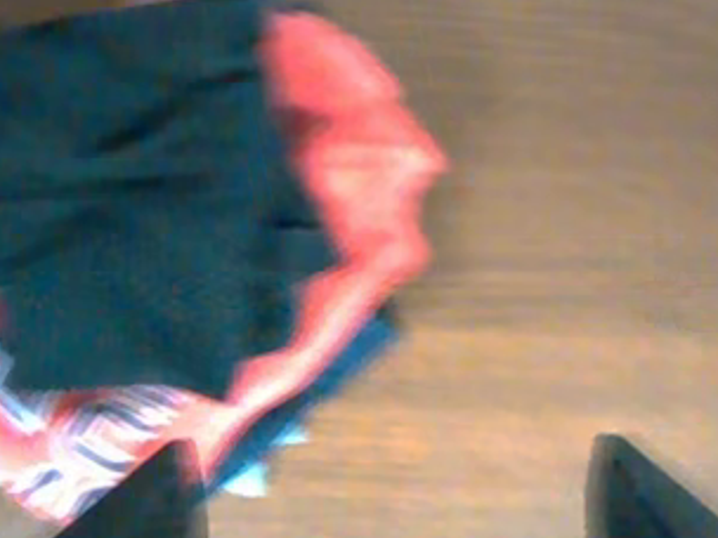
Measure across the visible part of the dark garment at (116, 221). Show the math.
True size ~ 16.7 cm
Edge pixels: (62, 20), (160, 383)
Size in pixels = sqrt((160 - 62)**2 + (383 - 20)**2) = 376 px
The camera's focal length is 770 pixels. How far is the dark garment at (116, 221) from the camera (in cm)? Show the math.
Depth = focal length * true size / size in pixels = 770 * 16.7 / 376 = 34.2 cm
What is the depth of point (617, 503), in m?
0.084
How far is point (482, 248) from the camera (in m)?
0.472
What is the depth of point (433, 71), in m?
0.497
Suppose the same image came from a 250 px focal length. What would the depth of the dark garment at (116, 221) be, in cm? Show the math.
Depth = focal length * true size / size in pixels = 250 * 16.7 / 376 = 11.1 cm
